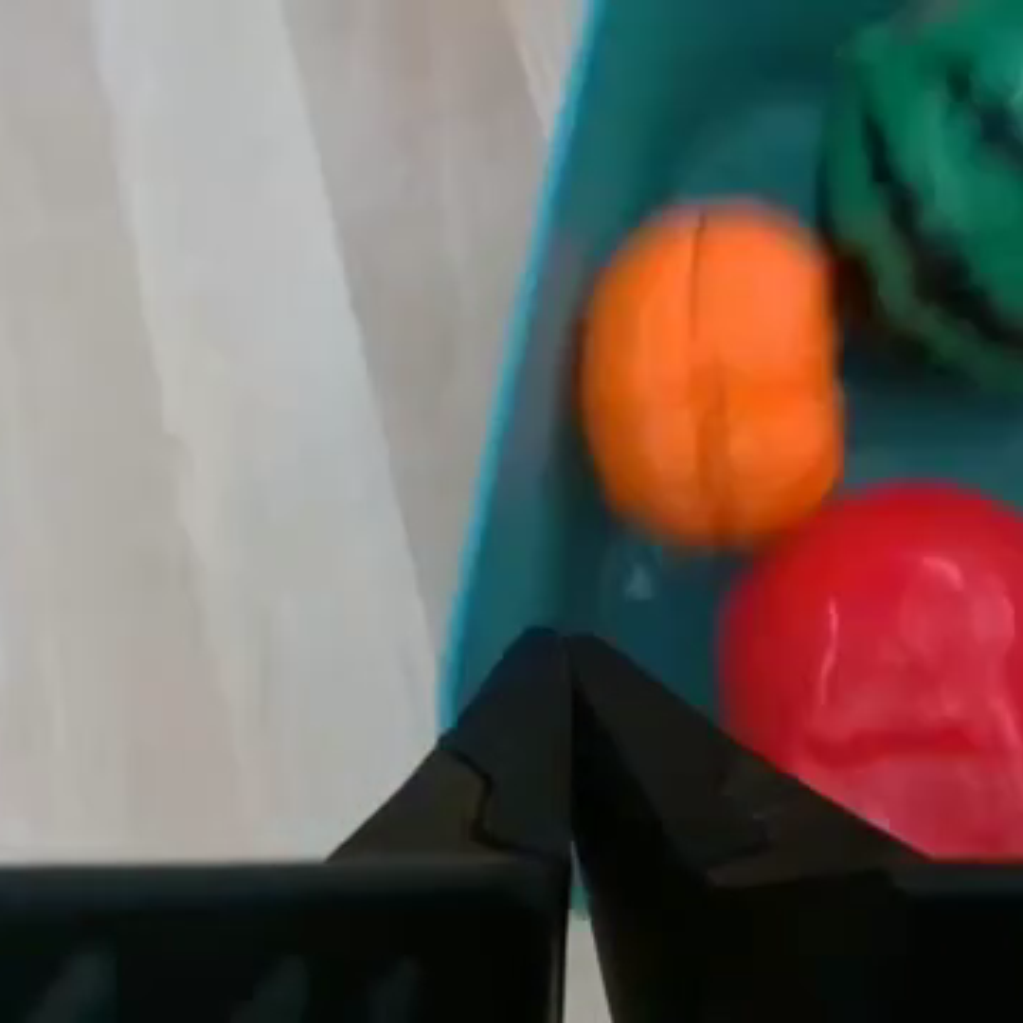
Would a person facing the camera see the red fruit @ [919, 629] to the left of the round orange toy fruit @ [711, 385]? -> Yes.
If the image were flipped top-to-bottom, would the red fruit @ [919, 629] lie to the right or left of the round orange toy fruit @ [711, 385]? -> Right.
